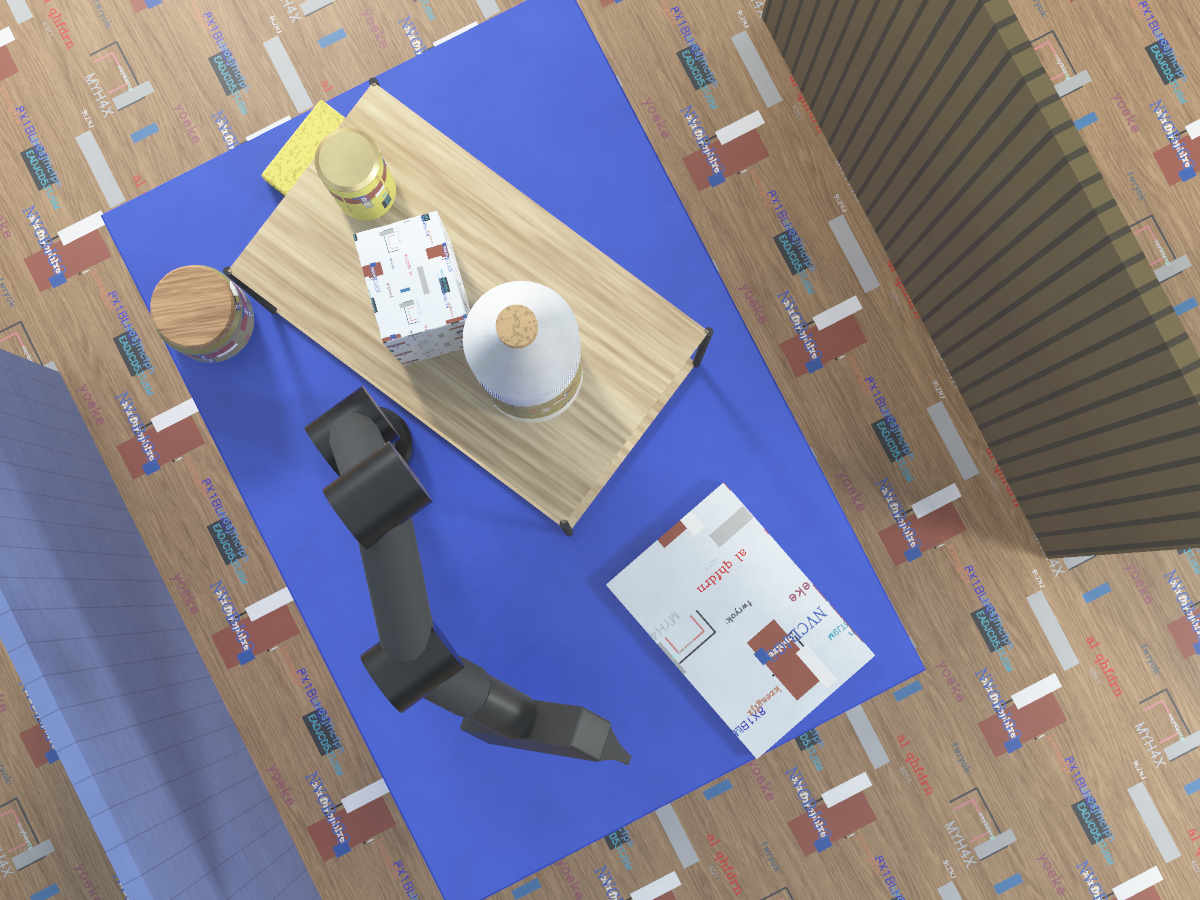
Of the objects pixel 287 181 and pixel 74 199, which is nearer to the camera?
pixel 287 181

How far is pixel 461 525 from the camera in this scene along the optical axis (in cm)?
200.1

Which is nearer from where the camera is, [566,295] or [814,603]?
[566,295]

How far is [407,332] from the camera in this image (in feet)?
5.263

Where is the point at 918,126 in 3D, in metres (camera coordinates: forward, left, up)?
(2.167, -0.339, 0.345)

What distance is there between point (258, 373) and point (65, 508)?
0.404 metres

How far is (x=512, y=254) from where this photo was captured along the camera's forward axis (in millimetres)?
1769

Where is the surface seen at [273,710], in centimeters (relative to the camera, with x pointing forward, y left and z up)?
(259.1, 41.6, -33.2)

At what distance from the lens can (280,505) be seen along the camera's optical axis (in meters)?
2.003

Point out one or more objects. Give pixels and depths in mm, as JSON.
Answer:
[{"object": "can", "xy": [355, 173], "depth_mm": 1639}, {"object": "book", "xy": [740, 620], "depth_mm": 1983}]

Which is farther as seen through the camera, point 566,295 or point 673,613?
point 673,613

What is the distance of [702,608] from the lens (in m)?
1.983

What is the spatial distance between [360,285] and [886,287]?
3.406ft

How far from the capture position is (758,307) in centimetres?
262.6

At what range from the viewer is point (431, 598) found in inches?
78.60

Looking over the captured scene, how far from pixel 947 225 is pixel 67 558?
102.7 centimetres

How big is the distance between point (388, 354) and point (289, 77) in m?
0.997

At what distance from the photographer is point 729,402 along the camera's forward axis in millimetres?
2009
